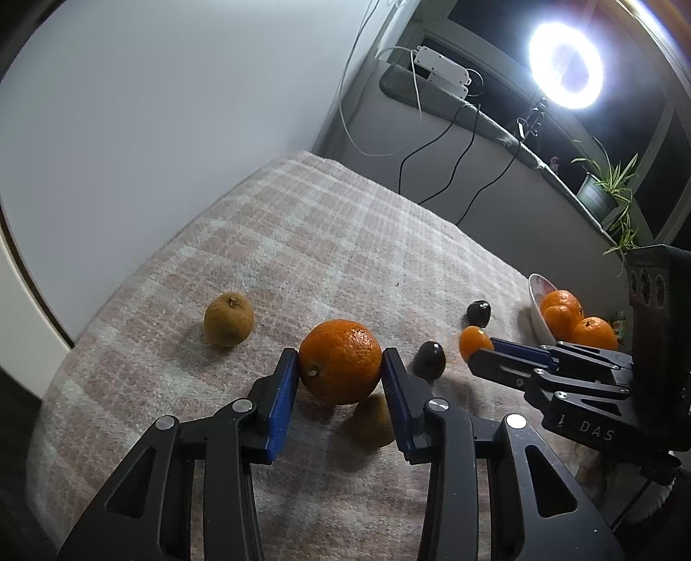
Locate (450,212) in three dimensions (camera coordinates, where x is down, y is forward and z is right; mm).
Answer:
(-184, 600, 270)

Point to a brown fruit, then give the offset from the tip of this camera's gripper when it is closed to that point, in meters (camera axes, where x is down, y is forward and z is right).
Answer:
(375, 420), offset (0.026, -0.022, 0.016)

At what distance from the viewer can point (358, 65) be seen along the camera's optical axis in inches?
15.90

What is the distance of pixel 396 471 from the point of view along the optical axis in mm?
111

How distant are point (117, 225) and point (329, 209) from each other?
188 mm

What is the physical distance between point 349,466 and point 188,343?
0.10 m

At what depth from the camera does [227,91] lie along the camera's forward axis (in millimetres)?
142

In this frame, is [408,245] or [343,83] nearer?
[408,245]

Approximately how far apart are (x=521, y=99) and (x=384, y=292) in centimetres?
145.8

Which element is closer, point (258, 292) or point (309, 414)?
point (309, 414)

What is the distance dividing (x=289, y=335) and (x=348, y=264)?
8.5 centimetres

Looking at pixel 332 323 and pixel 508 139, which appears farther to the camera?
pixel 508 139

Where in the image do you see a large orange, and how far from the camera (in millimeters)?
(340,360), 104 millimeters

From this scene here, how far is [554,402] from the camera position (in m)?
0.09

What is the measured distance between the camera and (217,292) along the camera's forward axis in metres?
0.14

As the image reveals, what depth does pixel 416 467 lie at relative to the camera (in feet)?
0.38

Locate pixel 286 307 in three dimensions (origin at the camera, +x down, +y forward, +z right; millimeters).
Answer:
(12, 156, -32)

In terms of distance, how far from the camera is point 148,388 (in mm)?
92

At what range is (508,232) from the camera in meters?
0.59
